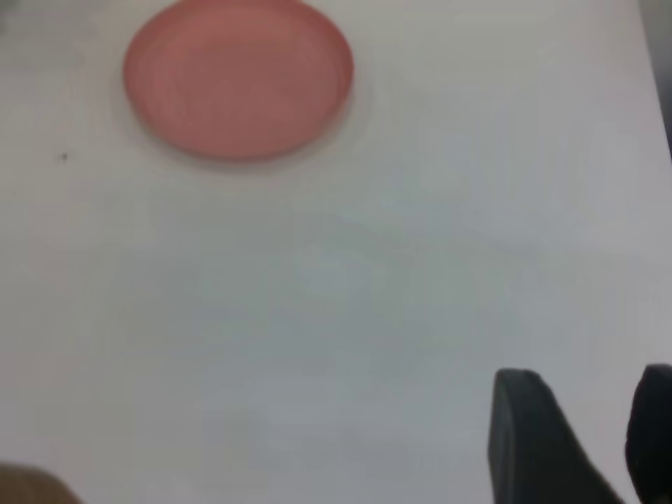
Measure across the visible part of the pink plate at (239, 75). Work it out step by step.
Real size ≈ 20.2 cm
Edge pixels: (123, 80), (352, 80)
Apparent size = 352 - 123 = 229 px
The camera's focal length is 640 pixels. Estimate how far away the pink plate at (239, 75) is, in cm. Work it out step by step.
Depth = focal length × real size / apparent size = 640 × 20.2 / 229 = 56.5 cm
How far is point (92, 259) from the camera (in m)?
0.483
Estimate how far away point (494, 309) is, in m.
0.476
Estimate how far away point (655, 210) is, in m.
0.528
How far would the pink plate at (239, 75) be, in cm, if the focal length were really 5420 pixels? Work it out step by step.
Depth = focal length × real size / apparent size = 5420 × 20.2 / 229 = 478.1 cm
